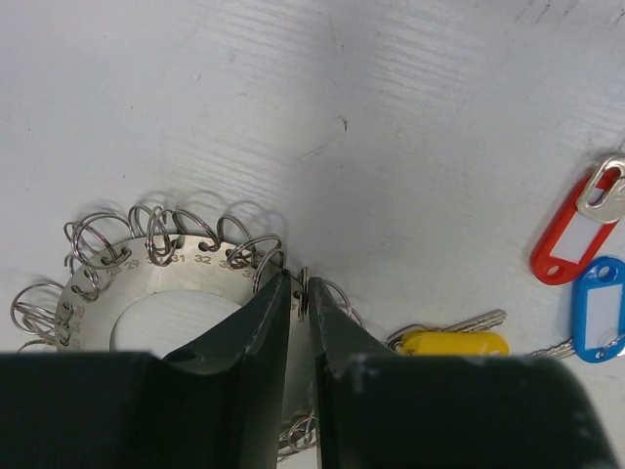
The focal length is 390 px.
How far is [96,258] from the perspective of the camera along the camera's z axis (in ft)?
0.547

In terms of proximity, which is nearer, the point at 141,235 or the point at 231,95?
the point at 231,95

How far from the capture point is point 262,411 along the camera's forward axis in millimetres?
91

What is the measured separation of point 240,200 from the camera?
151 mm

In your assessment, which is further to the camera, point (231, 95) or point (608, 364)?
point (608, 364)

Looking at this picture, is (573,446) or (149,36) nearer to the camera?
(573,446)

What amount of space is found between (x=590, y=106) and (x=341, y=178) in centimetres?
8.7

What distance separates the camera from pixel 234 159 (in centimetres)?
14.4

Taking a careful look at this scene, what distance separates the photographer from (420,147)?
0.138 metres

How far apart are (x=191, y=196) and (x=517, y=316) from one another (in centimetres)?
14.7

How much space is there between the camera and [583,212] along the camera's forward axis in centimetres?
14.1

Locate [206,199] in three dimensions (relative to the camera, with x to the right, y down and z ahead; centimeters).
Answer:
(-4.1, -1.5, 15.2)

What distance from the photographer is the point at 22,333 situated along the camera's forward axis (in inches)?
7.52

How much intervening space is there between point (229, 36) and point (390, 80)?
55 mm

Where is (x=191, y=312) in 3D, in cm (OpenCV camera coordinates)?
(-5.5, 3.4, 17.8)

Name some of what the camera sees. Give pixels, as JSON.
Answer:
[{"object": "keyring", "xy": [137, 293]}]

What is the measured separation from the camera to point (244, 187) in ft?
0.488
